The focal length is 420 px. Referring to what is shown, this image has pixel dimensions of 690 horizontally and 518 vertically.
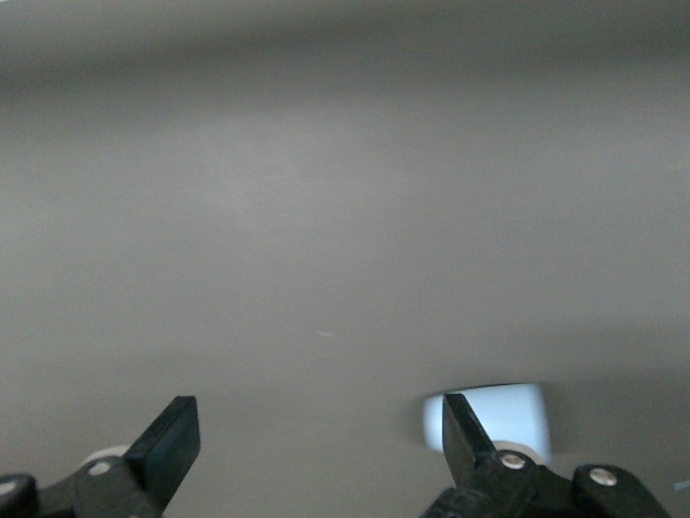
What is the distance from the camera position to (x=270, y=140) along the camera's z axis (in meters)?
0.501

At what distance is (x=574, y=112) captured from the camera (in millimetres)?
433

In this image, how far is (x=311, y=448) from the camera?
1.689ft

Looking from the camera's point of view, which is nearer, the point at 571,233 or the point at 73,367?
the point at 571,233

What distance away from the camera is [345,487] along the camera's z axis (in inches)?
20.04

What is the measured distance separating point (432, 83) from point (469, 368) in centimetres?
32.0

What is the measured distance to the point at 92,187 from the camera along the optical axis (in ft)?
1.820

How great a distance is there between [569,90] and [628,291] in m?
0.219

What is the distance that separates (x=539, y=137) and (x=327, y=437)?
421 mm

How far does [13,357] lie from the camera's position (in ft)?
1.967

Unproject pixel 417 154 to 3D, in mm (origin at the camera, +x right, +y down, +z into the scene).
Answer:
(78, -122, 468)

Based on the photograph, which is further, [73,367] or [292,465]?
[73,367]

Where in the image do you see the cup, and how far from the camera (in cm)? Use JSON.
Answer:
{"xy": [506, 417], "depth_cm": 45.5}

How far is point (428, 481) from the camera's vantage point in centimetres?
48.8

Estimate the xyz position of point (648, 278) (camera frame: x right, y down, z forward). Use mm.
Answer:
(311, 16, 429)

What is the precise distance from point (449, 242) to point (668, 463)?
324 millimetres

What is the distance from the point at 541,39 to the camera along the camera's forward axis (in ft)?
1.427

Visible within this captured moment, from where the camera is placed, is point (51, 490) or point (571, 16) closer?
point (51, 490)
